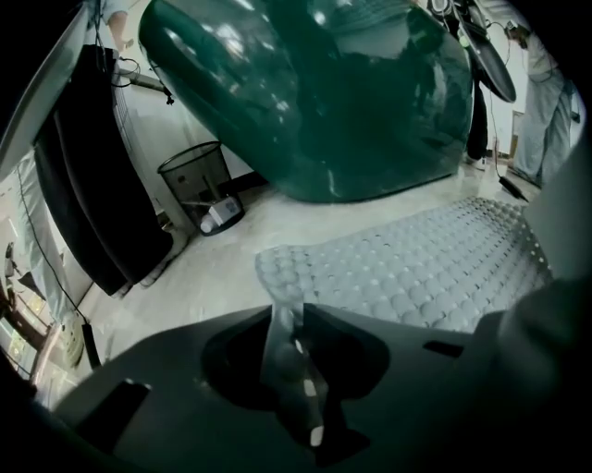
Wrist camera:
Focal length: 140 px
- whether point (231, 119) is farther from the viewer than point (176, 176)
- No.
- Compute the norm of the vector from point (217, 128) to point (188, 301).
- 39.7 centimetres.
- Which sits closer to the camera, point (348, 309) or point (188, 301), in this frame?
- Point (348, 309).
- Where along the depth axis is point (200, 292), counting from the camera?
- 23.7 centimetres.
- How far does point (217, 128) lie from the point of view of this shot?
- 26.7 centimetres.
